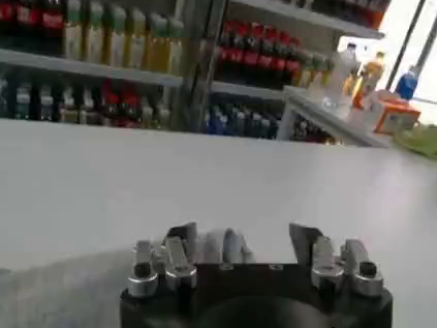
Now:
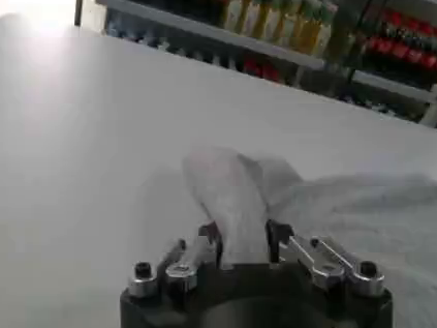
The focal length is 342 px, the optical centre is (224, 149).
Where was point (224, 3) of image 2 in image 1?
[61, 31]
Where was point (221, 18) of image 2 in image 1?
[61, 47]
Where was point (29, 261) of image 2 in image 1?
out of view
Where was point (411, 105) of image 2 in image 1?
[272, 105]
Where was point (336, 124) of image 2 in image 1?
[144, 166]
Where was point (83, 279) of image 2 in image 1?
out of view
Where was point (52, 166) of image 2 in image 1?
out of view
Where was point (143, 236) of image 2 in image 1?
out of view
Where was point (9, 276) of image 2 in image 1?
out of view
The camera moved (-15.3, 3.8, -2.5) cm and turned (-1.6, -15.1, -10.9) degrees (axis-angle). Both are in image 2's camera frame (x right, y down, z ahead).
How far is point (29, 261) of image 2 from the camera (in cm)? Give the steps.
Match in image 1: out of view, so can't triangulate
Depth by eye ≈ 17.5 cm
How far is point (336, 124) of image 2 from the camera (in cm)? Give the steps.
Match in image 1: (144, 166)
Lens distortion: small
With the camera's turn undone = (144, 166) rotated by (1.6, 15.1, 10.9) degrees = (234, 150)
Disparity in x = 234 - 336 = -102 px
Pixels from centre = 234 - 224 = 10 px
Depth = (focal length · move right - pixels from centre · move ahead) / disparity = (342 · (-15.3) - 10 · (-2.5)) / (-102) = (-5232.6 - (-25)) / (-102) = -5207.6 / (-102) = 51.1 cm
